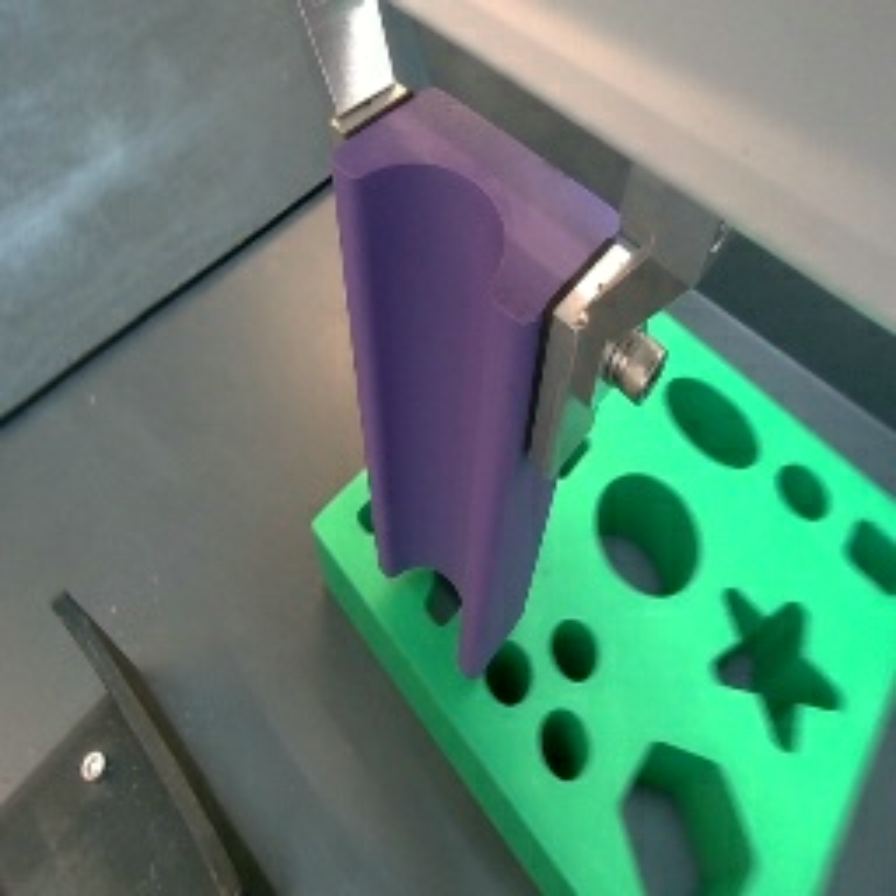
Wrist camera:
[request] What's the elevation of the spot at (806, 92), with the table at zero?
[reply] Relative to the table, the height of the spot at (806, 92) is 256 mm.
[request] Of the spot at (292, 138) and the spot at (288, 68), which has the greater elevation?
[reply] Of the spot at (292, 138) and the spot at (288, 68), the spot at (288, 68) is higher.
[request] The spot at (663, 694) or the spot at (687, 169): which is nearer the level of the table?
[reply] Of the spot at (663, 694) and the spot at (687, 169), the spot at (663, 694) is lower.
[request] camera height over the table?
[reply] The lens's height over the table is 286 mm.
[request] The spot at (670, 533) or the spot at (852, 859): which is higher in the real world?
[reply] The one that's higher is the spot at (670, 533).
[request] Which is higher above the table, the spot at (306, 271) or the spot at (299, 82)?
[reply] The one that's higher is the spot at (299, 82).
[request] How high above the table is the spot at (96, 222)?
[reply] Measured up from the table, the spot at (96, 222) is at 43 mm.
